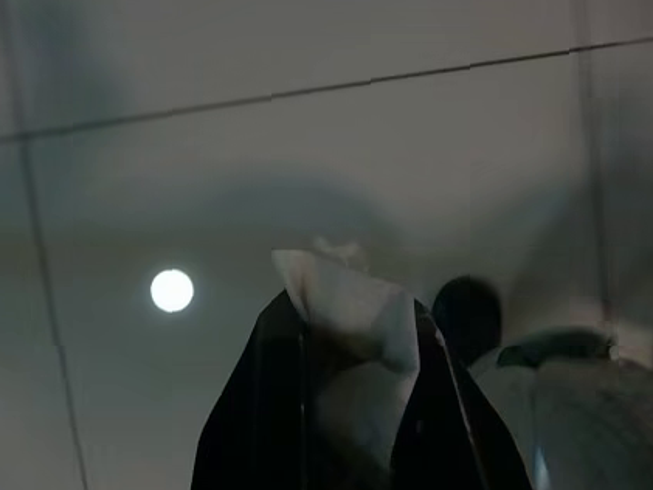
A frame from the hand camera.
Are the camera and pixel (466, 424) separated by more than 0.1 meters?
No.
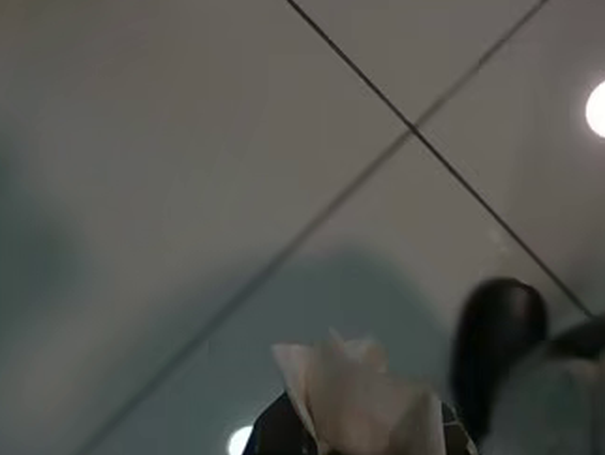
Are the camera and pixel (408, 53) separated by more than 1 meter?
No.
